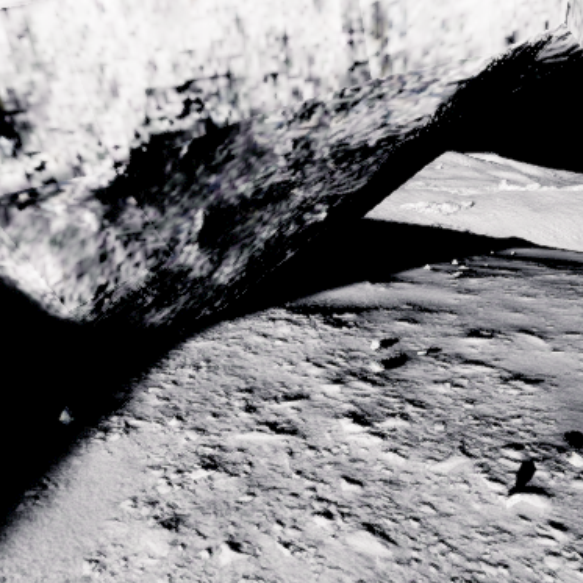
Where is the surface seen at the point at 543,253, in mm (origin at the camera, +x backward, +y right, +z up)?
(-5465, 2551, 439)

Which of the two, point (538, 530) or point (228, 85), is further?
point (228, 85)

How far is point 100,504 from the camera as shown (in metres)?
1.47

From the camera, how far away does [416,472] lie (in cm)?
161

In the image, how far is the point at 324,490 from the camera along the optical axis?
153 cm

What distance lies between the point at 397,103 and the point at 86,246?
1384mm

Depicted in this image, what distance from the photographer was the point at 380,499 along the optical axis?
1.50 m

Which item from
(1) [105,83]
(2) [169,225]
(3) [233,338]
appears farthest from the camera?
(3) [233,338]

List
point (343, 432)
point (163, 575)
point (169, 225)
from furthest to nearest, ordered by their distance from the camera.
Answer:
point (169, 225) > point (343, 432) > point (163, 575)

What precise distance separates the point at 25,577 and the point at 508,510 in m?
1.19

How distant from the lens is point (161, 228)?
6.67 ft

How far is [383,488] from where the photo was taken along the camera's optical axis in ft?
5.06

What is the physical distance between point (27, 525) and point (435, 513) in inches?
42.0

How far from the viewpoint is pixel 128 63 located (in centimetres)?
154

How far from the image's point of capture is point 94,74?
1.51m

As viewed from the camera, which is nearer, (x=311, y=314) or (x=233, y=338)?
(x=233, y=338)

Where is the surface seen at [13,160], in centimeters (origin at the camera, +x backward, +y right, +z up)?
(-157, -95, 45)

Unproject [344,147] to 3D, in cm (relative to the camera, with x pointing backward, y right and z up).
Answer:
(-215, 23, 64)

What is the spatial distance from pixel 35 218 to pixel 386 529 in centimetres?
149

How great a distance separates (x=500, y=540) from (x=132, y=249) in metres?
1.55

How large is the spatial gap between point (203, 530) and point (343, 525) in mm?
352

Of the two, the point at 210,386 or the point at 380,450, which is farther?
the point at 210,386

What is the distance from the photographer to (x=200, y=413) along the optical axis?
195cm
